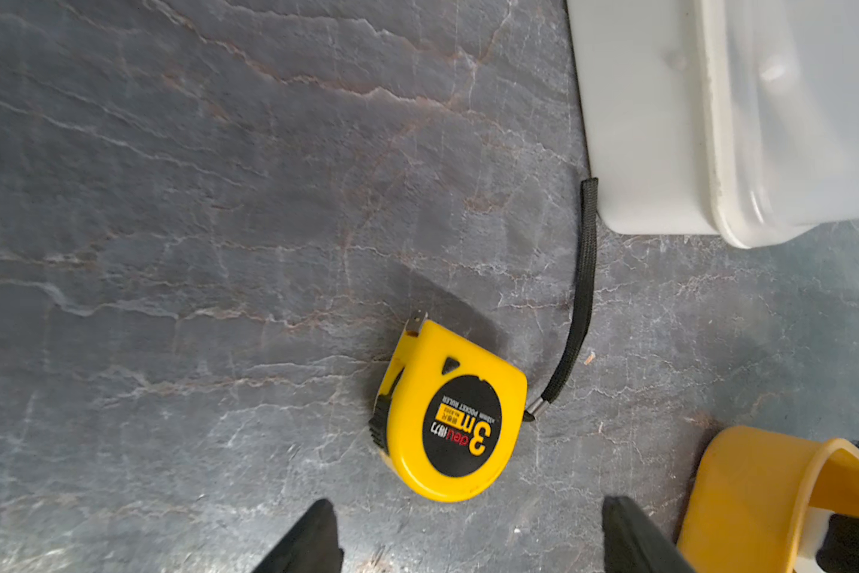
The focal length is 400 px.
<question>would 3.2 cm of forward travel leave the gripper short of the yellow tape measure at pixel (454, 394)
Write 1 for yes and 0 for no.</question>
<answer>1</answer>
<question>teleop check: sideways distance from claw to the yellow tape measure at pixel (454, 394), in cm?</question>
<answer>Left: 0.4 cm</answer>
